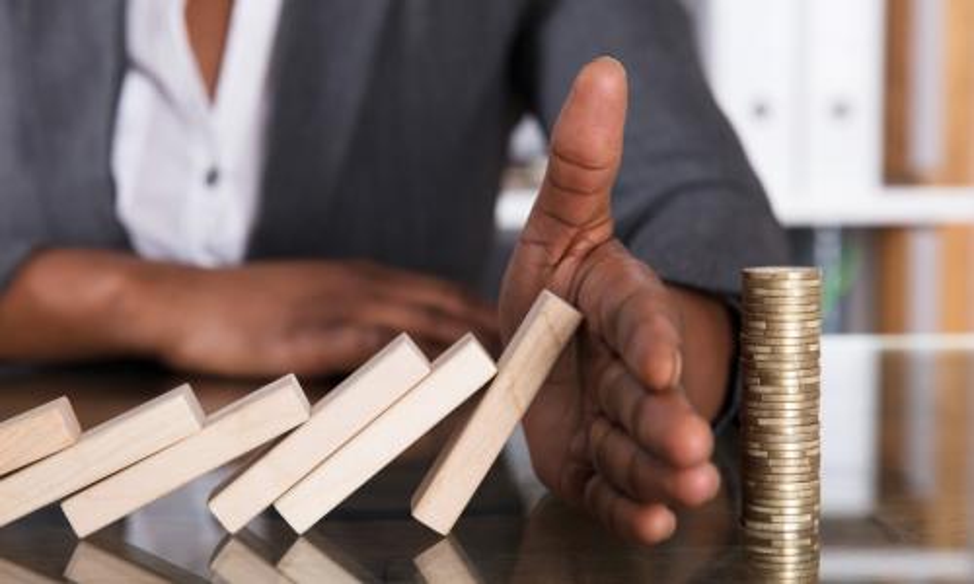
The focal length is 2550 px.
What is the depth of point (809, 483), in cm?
70.7
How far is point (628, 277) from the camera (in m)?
0.745
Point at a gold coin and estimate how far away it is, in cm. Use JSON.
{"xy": [782, 273], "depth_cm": 70.1}
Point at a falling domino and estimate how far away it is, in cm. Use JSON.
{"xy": [191, 456], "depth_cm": 72.7}
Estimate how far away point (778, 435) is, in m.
0.704
